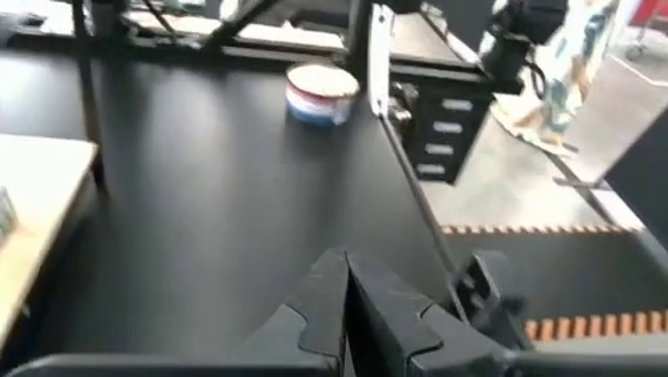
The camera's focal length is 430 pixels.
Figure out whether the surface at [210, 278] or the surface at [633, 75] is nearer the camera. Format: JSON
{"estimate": "surface at [210, 278]"}
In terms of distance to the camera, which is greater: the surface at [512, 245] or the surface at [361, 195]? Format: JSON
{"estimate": "surface at [512, 245]"}
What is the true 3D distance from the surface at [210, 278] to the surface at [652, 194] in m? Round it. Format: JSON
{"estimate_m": 2.3}
